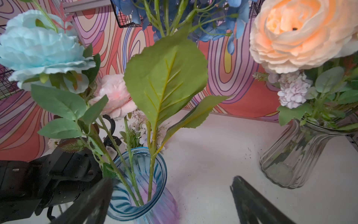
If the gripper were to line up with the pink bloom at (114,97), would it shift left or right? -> left
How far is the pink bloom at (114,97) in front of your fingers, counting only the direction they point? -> 97 mm
